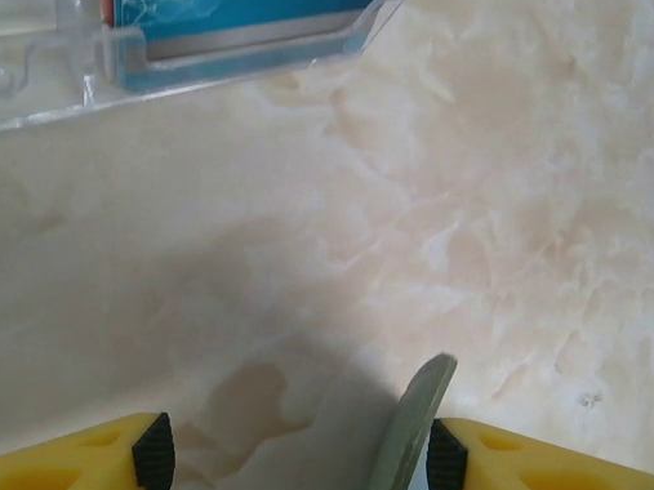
How far from the camera would you say pixel (176,25) is? Measure in cm. A rough figure will do. Answer in JSON.
=> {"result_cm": 13}
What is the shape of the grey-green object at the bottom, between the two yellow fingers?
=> It is a thin, narrow piece with a rounded tip.
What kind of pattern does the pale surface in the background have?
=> A marbled, veined pattern
Can you estimate how far the spot @ (35,71) is from pixel (637,424)? Measure in cm. A rough figure will do. Answer in JSON.
=> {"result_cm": 28}
Could you check which is nearer to the camera, pixel (52,9) or pixel (637,424)? Answer in JSON.
=> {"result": "pixel (52,9)"}
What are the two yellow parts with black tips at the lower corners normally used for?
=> Gripping objects
How far from the camera would you say the spot @ (35,71) is? Measure in cm. A rough figure will do. Answer in JSON.
=> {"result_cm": 13}
